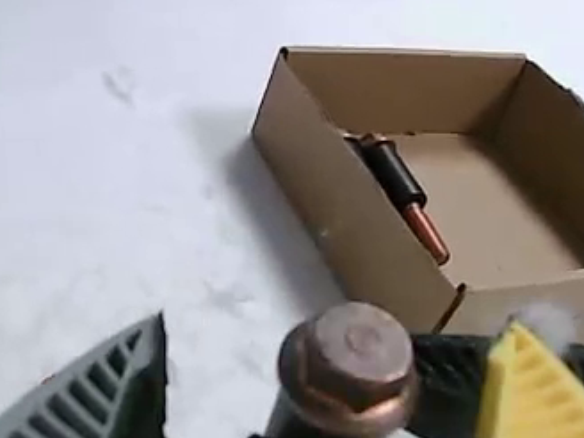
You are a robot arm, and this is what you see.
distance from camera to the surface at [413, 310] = 29 centimeters
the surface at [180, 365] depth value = 27 centimeters
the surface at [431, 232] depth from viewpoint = 35 centimeters
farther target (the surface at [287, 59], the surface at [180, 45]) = the surface at [180, 45]
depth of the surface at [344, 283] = 32 centimeters
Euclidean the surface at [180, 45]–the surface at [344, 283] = 18 centimeters
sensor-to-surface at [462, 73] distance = 42 centimeters
